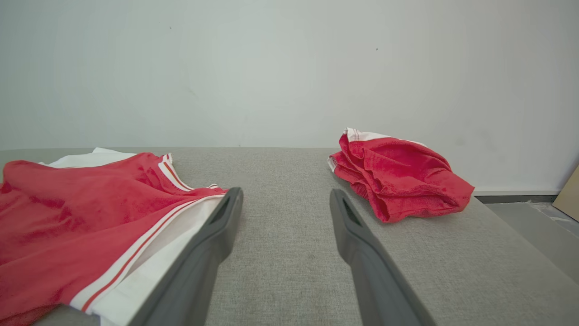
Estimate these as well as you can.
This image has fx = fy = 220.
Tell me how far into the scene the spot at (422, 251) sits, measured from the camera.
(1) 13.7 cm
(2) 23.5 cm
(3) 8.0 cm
(2) 23.5 cm
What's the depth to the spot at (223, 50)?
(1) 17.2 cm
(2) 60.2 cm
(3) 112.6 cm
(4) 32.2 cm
(2) 60.2 cm
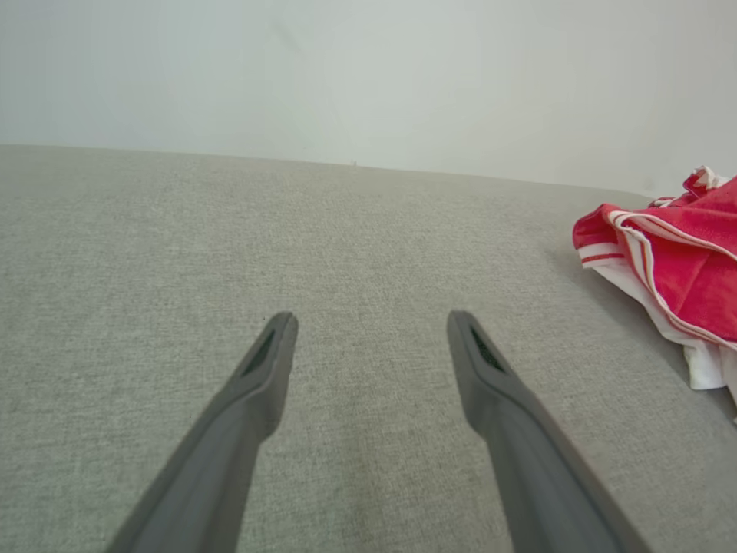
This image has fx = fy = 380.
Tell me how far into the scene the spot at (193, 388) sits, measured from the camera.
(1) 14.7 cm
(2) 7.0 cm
(1) 14.7 cm
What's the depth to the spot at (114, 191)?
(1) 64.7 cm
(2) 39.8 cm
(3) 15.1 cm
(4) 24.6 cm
(4) 24.6 cm
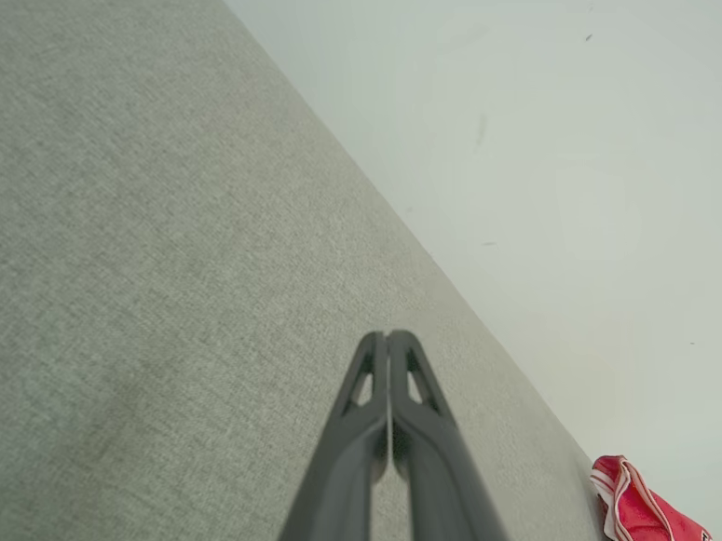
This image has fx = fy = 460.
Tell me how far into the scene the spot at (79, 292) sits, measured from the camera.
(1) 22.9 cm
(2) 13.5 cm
(2) 13.5 cm
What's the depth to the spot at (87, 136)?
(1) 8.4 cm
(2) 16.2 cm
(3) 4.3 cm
(2) 16.2 cm
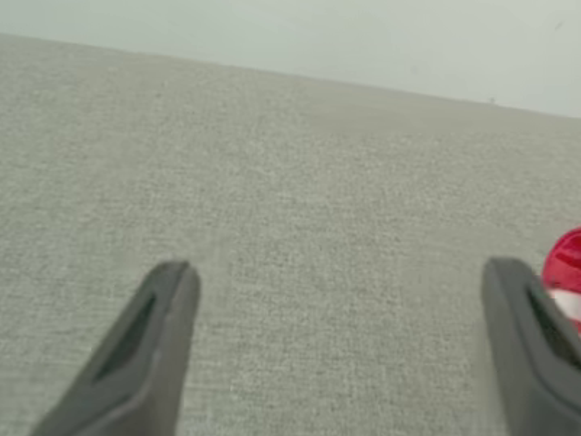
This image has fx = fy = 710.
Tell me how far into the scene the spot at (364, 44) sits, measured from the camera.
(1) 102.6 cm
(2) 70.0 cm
(2) 70.0 cm
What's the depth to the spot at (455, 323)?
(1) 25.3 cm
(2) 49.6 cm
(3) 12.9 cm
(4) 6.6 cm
(1) 25.3 cm
